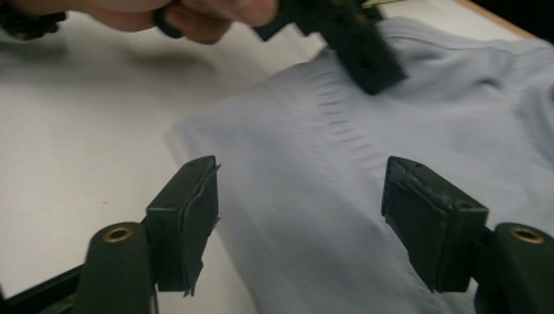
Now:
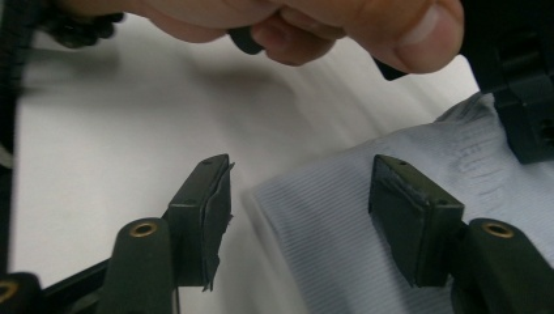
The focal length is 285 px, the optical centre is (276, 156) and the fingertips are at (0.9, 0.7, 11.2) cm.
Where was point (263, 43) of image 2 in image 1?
[176, 25]
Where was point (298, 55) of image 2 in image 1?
[205, 31]
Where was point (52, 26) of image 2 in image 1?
[6, 22]
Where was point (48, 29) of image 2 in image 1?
[3, 24]
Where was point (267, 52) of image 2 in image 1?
[186, 36]
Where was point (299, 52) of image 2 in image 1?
[205, 29]
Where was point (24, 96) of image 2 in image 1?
out of view
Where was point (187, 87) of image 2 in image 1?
[126, 70]
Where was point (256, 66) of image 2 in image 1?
[184, 50]
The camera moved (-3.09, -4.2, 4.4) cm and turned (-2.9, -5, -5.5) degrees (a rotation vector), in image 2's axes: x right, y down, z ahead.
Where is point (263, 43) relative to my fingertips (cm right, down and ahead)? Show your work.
In image 1: (176, 25)
Lens distortion: small
Without the rotation = (176, 25) rotated by (2.9, 5, 5.5) degrees = (215, 3)
Shift in x = 215 - 263 = -48 px
Pixels from centre = 215 - 276 = -61 px
Depth = (focal length * move right - pixels from centre * move ahead) / shift = (285 * (-3.09) - (-61) * 4.4) / (-48) = (-880.65 - (-268.4)) / (-48) = -612.25 / (-48) = 12.8 cm
Right of the camera = (x - centre x) * depth / focal length = (263 - 276) * 12.8 / 285 = -0.6 cm
Down from the camera = (y - centre y) * depth / focal length = (43 - 156) * 12.8 / 285 = -5.1 cm
Offset = (right, down, depth) - fingertips = (-0.6, -5.1, 12.8) - (0.9, 0.7, 11.2) = (-1.5, -5.8, 1.6) cm
Would the fingertips close on that exact spot? no
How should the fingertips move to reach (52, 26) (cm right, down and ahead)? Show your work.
In image 1: (6, 22)
Lens distortion: small
Without the rotation = (6, 22) rotated by (2.9, 5, 5.5) degrees = (57, -9)
Shift in y = -9 - 26 = -35 px
Pixels from centre = -9 - 156 = -165 px
Depth = (focal length * move down - pixels from centre * move ahead) / shift = (285 * (-4.2) - (-165) * 4.4) / (-35) = (-1197 - (-726)) / (-35) = -471 / (-35) = 13.5 cm
Right of the camera = (x - centre x) * depth / focal length = (52 - 276) * 13.5 / 285 = -10.6 cm
Down from the camera = (y - centre y) * depth / focal length = (26 - 156) * 13.5 / 285 = -6.2 cm
Offset = (right, down, depth) - fingertips = (-10.6, -6.2, 13.5) - (0.9, 0.7, 11.2) = (-11.5, -6.9, 2.3) cm
Would the fingertips close on that exact spot? no
